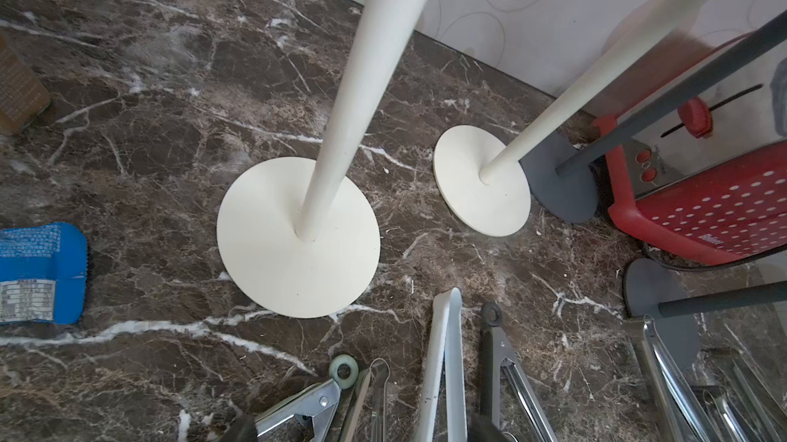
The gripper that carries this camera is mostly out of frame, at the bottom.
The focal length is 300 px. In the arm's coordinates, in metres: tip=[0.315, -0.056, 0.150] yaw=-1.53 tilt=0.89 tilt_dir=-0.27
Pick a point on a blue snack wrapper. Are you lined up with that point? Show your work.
Blue snack wrapper: pixel (10, 274)
Spot straight below the gripper: (298, 409)
Error right in the picture ≈ -0.173 m
Error up in the picture ≈ 0.072 m
Picture right, in the arm's axes = (cos(yaw), sin(yaw)) = (cos(-1.53), sin(-1.53)) = (0.041, -0.999)
Picture up, in the arm's axes = (-sin(yaw), cos(yaw)) = (0.999, 0.041)
Move = error right × picture right + error up × picture up = -0.173 × (0.041, -0.999) + 0.072 × (0.999, 0.041) = (0.065, 0.176) m
New position = tip + move = (0.315, -0.056) + (0.065, 0.176) = (0.380, 0.120) m
Distance to move = √(0.065² + 0.176²) = 0.188 m
Lined up (within 0.02 m)? 0.188 ≥ 0.02, so no
